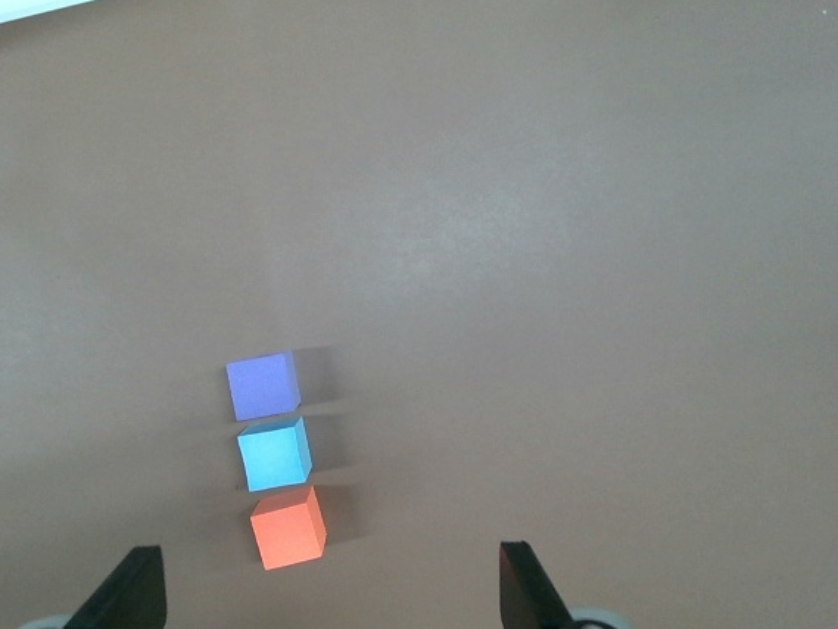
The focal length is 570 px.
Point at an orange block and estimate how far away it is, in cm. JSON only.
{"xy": [289, 528], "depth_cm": 59.3}
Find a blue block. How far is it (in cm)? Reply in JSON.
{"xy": [264, 383], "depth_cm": 57.8}
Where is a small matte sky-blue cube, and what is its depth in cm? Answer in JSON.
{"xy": [276, 454], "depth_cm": 58.8}
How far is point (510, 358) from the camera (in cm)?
63.6
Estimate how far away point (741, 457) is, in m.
0.644
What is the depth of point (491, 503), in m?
0.652
